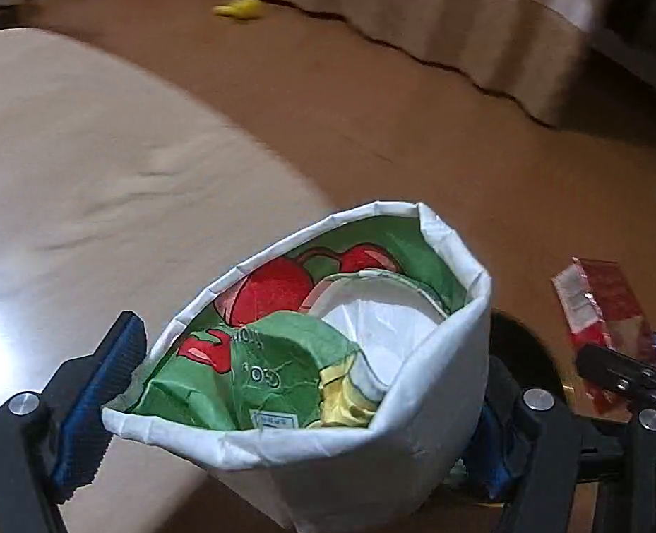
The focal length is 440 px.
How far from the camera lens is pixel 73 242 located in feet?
0.70

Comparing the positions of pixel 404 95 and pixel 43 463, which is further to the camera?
pixel 404 95

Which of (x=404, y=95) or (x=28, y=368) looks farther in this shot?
(x=404, y=95)

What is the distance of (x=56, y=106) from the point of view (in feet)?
0.92

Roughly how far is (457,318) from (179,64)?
1.36m

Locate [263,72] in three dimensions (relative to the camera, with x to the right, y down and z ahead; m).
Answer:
(-0.195, -0.602, 1.243)

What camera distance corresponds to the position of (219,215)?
0.25 metres

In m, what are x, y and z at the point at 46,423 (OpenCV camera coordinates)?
(-0.052, 0.032, 0.066)

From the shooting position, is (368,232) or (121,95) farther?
(121,95)

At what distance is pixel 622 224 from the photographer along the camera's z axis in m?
1.20

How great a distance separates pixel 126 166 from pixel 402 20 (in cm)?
158.6

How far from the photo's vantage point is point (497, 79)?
148.2 centimetres

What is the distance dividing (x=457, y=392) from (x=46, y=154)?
29.5 centimetres

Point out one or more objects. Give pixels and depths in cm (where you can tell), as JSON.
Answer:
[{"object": "pack", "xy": [603, 310], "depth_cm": 20.1}, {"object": "crumpled white carton", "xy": [346, 423]}]

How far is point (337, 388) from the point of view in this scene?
0.08 meters

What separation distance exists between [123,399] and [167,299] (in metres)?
0.13

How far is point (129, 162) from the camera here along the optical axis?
26.1 centimetres

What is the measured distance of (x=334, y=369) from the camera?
0.262ft
